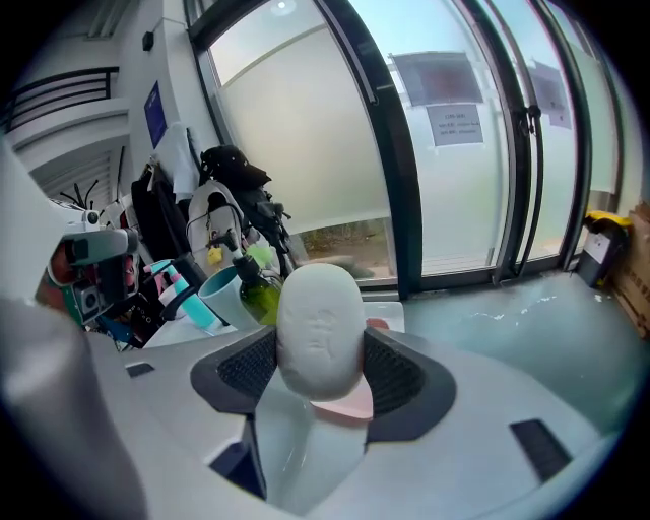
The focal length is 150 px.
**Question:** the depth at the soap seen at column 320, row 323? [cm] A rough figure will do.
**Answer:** 8 centimetres

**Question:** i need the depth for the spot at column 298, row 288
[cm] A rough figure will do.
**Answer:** 9 centimetres

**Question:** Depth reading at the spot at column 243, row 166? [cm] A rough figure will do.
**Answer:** 54 centimetres

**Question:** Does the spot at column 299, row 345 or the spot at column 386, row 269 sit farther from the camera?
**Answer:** the spot at column 386, row 269

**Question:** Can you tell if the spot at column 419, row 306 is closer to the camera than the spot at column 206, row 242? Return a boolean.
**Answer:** false

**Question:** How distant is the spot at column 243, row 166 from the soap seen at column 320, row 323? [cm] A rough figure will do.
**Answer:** 70 centimetres

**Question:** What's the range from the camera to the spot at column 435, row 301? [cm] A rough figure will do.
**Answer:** 95 centimetres

